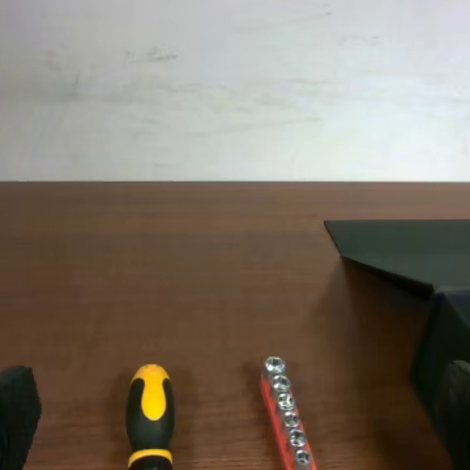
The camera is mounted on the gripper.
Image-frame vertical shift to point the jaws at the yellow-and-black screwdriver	down
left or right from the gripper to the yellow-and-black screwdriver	left
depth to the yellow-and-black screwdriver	26.6 centimeters
